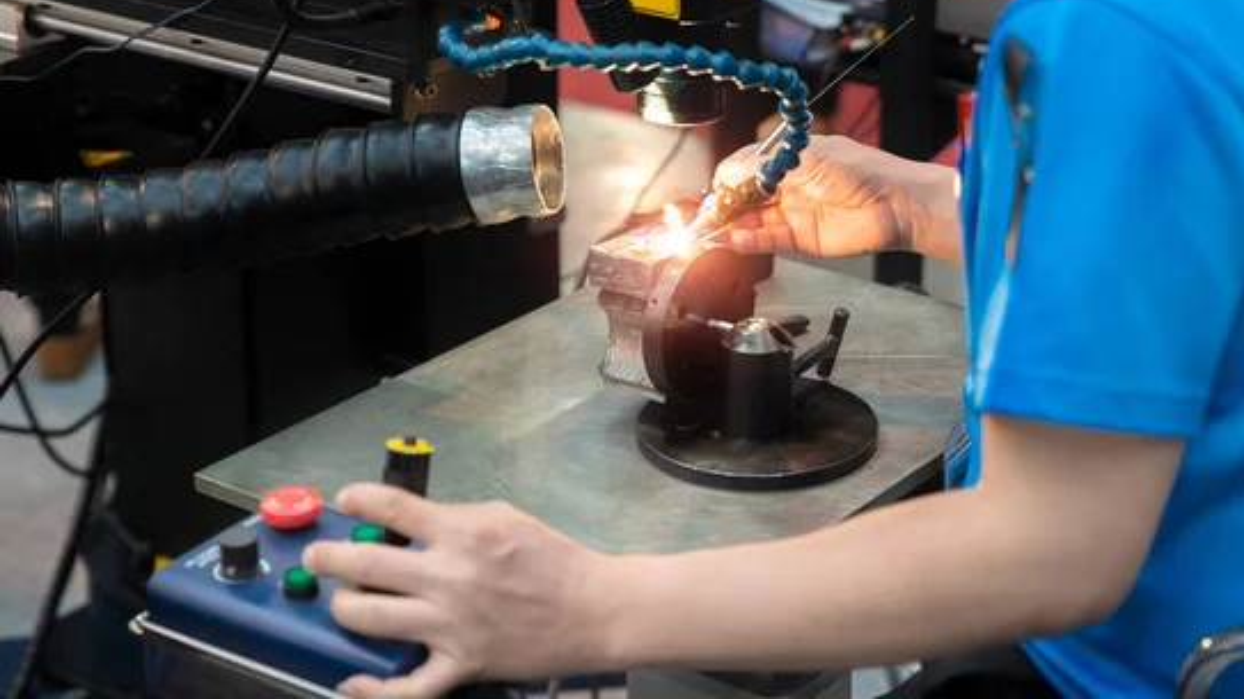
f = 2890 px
(1) What's the grasp width for the metal nozzle at (512, 163) (cm)? Just the number.
Solution: 7
(2) Estimate how far the metal nozzle at (512, 163) lies from the blue control box at (266, 606) in the physical scene. Report lengths in cm. Just the number.
Solution: 32
